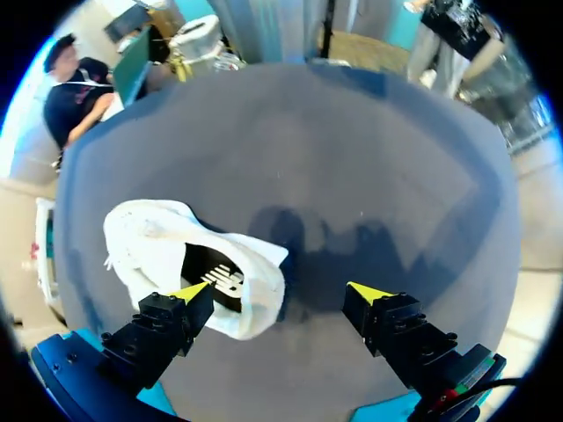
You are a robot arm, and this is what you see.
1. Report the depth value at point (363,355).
197mm
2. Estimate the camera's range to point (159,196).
249mm
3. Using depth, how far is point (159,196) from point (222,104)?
180mm
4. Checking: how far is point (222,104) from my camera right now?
257mm
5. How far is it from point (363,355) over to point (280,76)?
467mm
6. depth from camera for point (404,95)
236mm
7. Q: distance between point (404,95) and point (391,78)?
46mm
